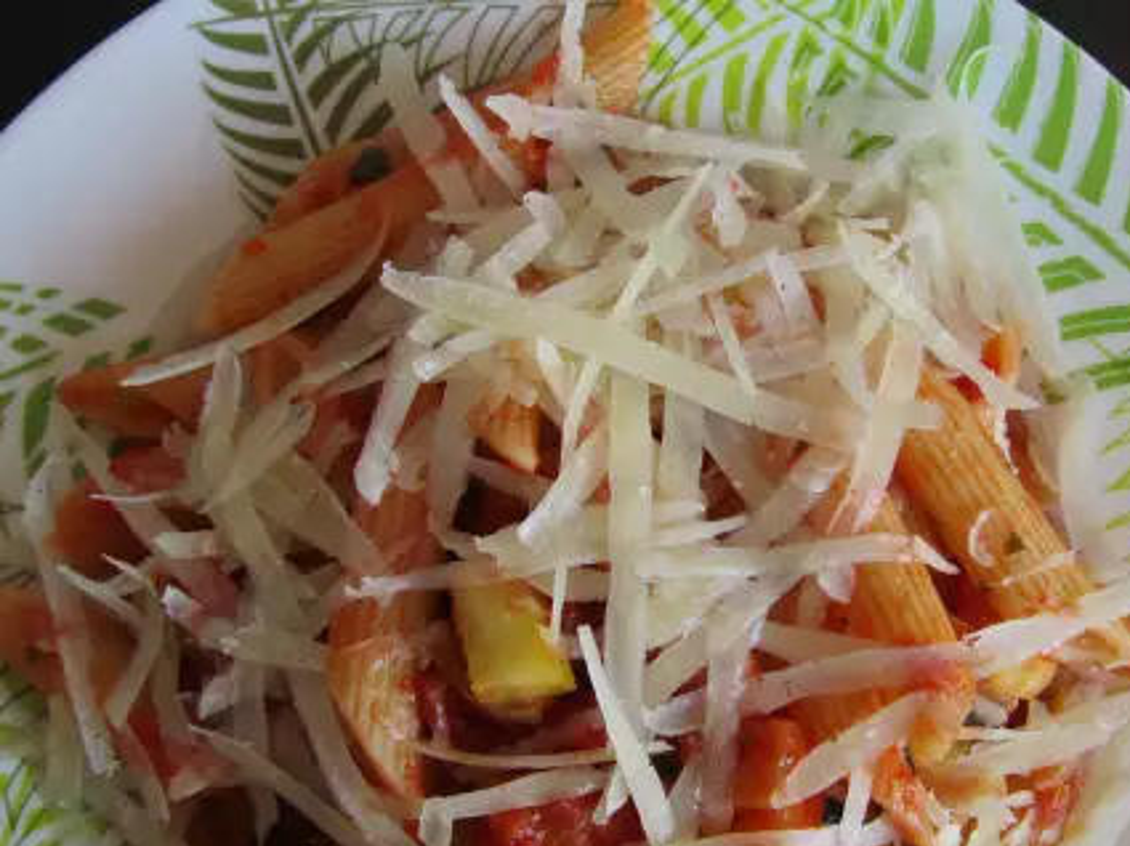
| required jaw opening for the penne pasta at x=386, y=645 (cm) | 1.3 |
